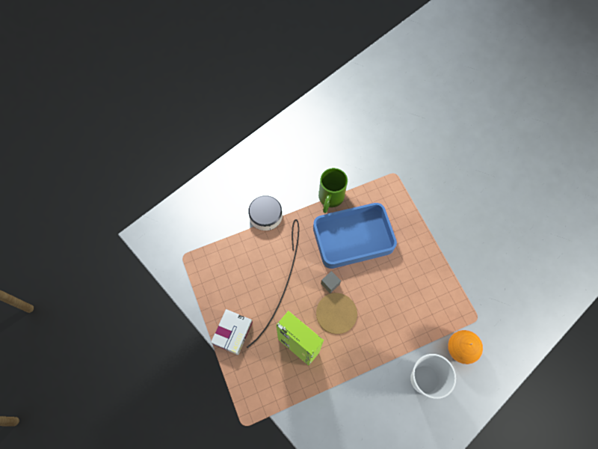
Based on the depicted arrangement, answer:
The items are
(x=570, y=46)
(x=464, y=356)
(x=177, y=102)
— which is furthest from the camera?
(x=177, y=102)

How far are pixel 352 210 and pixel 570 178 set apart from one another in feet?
1.966

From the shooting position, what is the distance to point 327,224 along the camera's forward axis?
4.058 feet

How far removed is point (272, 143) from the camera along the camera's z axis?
133.1 centimetres

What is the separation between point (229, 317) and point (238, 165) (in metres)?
0.413

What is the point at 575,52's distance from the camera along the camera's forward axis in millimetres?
1467

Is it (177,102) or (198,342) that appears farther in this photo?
(177,102)

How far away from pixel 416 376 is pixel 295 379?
27.1 centimetres

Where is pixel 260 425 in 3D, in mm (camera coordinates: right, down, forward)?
(-129, 671, 1643)

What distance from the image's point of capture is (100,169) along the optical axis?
78.90 inches

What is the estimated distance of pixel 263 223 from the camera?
1201 millimetres

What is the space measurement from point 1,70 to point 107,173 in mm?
747

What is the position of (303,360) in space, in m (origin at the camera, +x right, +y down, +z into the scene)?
(0.009, 0.304, 1.101)

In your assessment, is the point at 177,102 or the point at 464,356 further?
the point at 177,102

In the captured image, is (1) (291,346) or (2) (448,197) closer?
(1) (291,346)

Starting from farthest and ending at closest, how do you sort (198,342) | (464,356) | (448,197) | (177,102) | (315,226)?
(177,102), (198,342), (448,197), (315,226), (464,356)

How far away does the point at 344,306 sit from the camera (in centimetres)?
115.7

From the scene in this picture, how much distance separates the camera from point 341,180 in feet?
4.060

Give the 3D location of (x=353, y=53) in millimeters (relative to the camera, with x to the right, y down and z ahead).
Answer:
(248, -782, 2253)

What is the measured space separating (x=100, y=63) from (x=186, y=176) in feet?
2.347

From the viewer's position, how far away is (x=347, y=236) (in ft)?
4.020

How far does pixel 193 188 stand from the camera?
1.275 meters

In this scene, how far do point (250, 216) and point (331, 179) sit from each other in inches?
8.97
